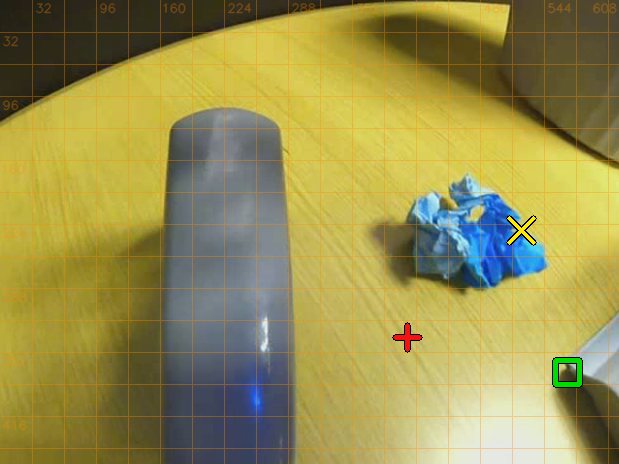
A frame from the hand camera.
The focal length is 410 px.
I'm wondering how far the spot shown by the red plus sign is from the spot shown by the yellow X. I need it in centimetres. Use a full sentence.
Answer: The estimated distance from the spot shown by the red plus sign to the spot shown by the yellow X is 11.7 centimetres.
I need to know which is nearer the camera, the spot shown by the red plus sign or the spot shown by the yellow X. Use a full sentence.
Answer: Between the spot shown by the red plus sign and the spot shown by the yellow X, the one closer to the camera is the spot shown by the red plus sign.
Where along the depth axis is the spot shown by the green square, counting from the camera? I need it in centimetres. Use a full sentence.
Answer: The depth of the spot shown by the green square is 18.3 centimetres.
